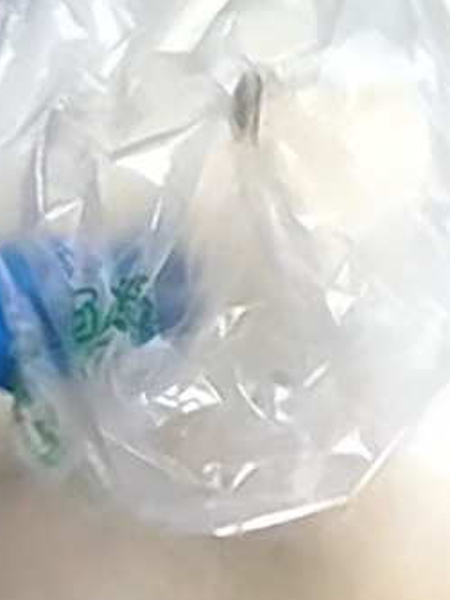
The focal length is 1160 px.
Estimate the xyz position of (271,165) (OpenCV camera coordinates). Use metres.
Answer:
(0.022, -0.064, 0.555)

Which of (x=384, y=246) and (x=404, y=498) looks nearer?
(x=384, y=246)

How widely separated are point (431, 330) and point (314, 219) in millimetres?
77

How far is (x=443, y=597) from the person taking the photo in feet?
2.011

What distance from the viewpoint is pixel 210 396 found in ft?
1.578

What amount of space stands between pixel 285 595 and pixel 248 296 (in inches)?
6.42

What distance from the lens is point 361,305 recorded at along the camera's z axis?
0.512 m

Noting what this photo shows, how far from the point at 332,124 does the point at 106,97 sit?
11.0 cm

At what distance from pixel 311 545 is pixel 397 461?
7.6 centimetres

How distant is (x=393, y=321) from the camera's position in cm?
51.2

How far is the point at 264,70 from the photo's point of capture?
565 millimetres

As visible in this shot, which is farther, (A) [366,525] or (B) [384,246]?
(A) [366,525]

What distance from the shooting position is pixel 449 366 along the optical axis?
51.2 cm

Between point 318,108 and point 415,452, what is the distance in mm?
226

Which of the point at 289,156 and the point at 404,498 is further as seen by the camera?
the point at 404,498

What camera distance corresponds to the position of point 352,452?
1.644ft

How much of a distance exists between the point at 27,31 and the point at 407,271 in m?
0.215

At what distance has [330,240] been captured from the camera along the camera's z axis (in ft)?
1.758

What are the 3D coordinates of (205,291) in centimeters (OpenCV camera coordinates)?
(-1.0, -0.5, 59.8)

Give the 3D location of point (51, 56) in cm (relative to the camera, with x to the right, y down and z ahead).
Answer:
(-8.6, -12.0, 57.3)

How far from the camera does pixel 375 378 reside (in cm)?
51.4
